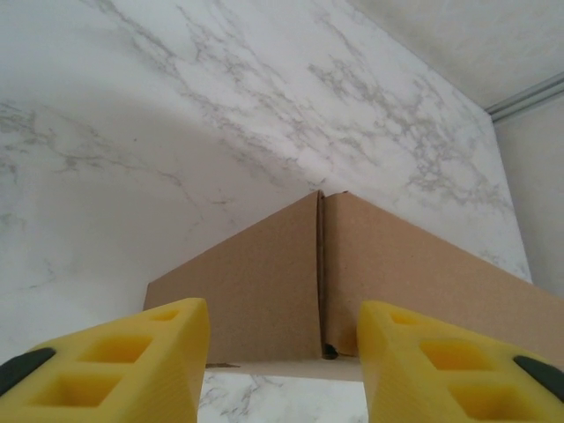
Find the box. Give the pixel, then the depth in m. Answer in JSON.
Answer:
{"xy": [352, 273], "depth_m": 0.107}

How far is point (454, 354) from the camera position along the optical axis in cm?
7.0

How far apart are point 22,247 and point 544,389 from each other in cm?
22.6

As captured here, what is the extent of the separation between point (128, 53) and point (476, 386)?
0.956ft

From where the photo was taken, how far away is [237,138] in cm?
30.1

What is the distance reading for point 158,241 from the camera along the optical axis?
0.233 metres

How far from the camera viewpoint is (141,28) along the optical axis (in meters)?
0.273

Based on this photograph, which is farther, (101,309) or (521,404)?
(101,309)

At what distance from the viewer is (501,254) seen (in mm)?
591

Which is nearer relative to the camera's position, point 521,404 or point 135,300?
point 521,404

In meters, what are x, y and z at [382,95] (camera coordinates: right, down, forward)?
(0.143, -0.161, 0.484)

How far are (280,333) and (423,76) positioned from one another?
610mm

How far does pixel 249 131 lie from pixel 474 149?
52.3cm

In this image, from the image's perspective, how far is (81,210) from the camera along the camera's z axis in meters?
0.210

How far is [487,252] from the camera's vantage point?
1.830ft

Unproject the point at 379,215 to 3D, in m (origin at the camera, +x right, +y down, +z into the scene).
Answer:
(0.036, 0.002, 0.126)

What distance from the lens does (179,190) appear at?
0.832ft

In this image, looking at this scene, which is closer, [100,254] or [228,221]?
[100,254]
